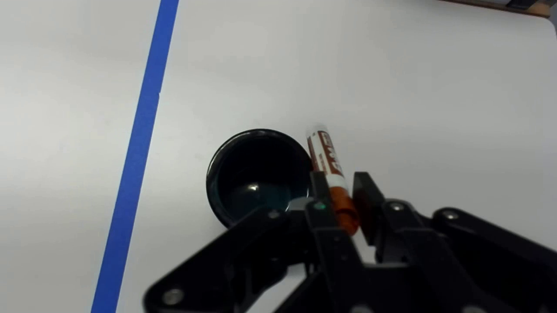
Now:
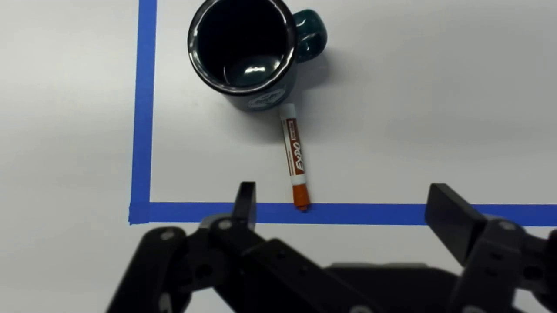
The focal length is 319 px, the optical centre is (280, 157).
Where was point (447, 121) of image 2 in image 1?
hidden
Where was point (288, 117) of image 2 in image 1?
hidden
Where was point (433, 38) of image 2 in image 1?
[413, 183]
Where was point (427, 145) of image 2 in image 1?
hidden
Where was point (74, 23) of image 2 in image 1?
[55, 119]
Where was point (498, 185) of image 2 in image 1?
out of view
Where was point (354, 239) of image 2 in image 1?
out of view
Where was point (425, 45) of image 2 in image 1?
[407, 189]
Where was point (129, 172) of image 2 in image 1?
[90, 299]
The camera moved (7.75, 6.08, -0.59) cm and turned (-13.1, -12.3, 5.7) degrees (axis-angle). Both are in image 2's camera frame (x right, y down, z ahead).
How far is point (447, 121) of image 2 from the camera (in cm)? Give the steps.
Same point in image 1: hidden, so can't triangulate
Depth ~ 36.2 cm
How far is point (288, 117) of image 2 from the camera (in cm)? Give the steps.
Same point in image 1: hidden, so can't triangulate
Depth ~ 37.0 cm
